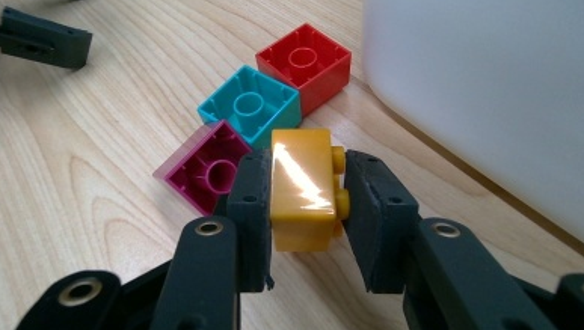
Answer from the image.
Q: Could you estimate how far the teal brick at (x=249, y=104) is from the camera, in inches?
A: 5.6
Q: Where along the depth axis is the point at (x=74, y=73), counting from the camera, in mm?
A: 193
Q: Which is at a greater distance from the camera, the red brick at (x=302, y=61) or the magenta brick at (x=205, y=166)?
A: red brick
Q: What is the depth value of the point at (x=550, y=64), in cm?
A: 8.0
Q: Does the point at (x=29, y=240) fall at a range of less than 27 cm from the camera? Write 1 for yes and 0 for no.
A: 1
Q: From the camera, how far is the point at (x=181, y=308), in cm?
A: 5.0
